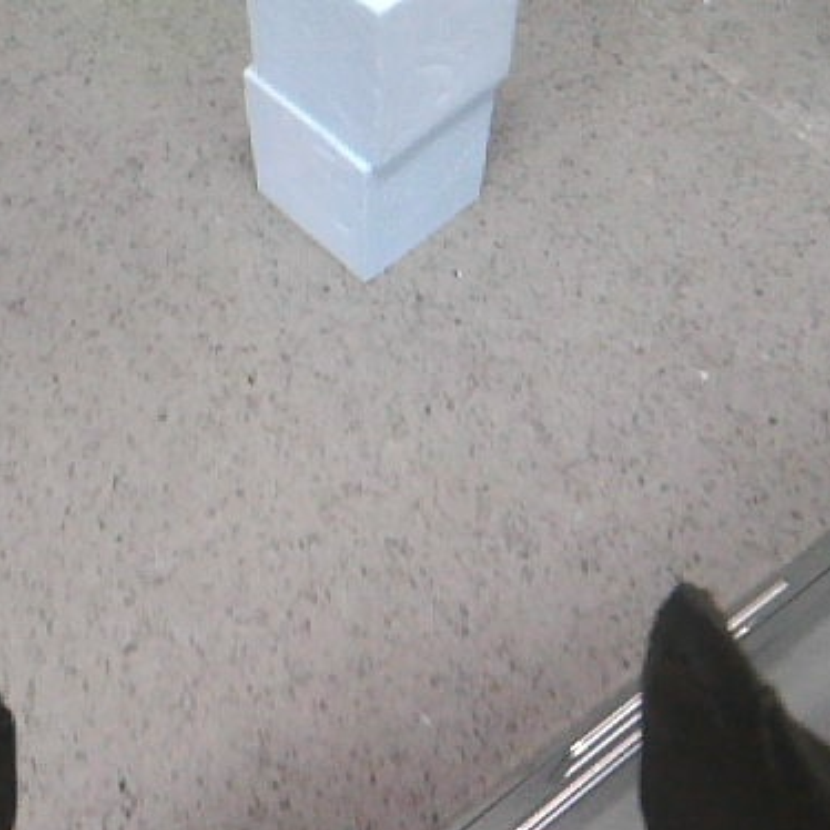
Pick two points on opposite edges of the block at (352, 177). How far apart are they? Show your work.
Real size ~ 8.2 cm
Opposite edges: (256, 168), (479, 189)
Size in pixels = sqrt((479 - 256)**2 + (189 - 168)**2) = 224 px
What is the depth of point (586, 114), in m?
0.43
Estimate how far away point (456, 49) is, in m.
0.33
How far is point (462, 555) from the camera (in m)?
0.34
